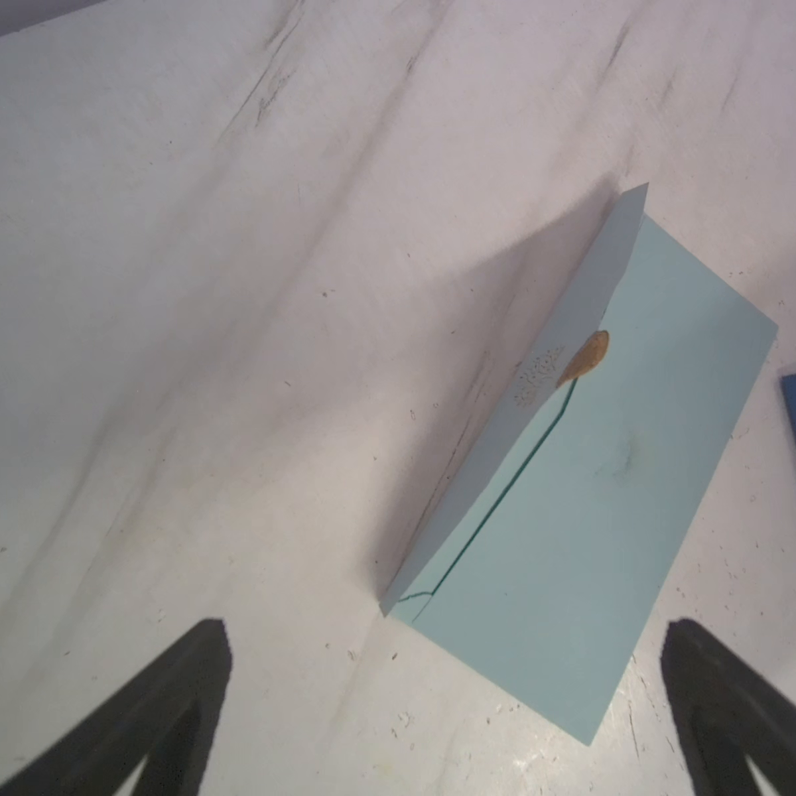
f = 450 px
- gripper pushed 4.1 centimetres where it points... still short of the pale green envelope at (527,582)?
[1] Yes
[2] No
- 1
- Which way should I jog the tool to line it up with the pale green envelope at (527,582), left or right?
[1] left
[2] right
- 2
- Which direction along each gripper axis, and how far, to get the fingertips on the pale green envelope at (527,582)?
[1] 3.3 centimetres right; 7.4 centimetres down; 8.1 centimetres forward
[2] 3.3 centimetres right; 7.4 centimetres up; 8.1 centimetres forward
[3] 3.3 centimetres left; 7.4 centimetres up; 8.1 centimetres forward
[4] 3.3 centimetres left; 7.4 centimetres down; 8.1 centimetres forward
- 1
